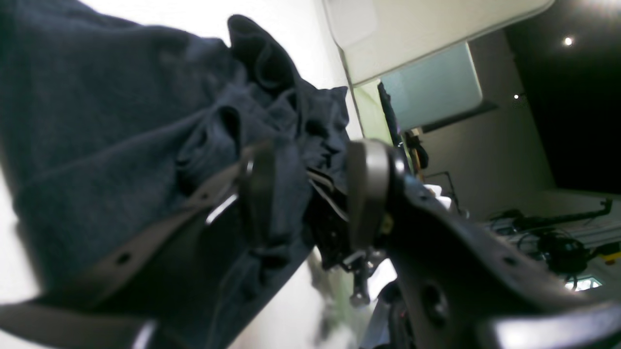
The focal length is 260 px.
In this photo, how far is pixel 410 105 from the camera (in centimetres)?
150.5

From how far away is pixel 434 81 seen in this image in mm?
1436

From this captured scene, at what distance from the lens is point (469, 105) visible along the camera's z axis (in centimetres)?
140.2

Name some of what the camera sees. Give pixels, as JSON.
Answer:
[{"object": "T-shirt", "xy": [97, 121]}]

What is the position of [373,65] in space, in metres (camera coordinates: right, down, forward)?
(0.134, -0.258, 0.606)

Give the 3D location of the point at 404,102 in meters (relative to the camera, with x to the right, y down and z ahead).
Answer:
(0.511, -0.429, 1.512)

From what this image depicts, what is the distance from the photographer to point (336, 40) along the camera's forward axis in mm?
624

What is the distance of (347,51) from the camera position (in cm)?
62.2

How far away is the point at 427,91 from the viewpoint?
146.0 cm

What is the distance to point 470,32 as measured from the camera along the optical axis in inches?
20.54

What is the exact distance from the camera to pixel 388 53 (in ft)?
1.932
